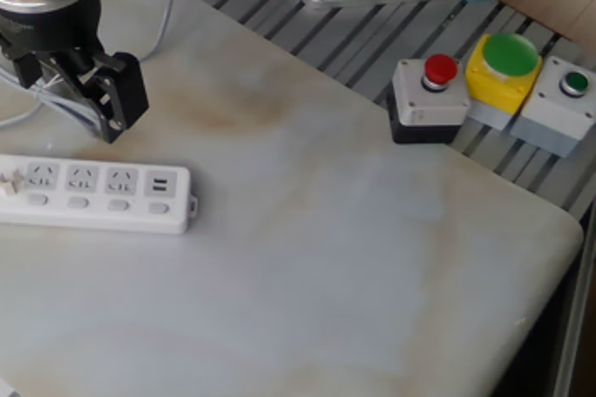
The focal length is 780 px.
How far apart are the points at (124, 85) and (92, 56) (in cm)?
3.0
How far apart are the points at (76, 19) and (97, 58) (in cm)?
3.6
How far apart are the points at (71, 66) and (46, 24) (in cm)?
6.0
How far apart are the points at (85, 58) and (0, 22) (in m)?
0.06
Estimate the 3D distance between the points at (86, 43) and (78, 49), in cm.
0.8
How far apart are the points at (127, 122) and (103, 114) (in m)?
0.02
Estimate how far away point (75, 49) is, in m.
0.54
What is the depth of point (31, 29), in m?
0.51
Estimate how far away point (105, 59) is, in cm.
53.9
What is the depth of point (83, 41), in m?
0.53
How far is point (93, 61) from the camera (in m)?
0.55
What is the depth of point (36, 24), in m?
0.50
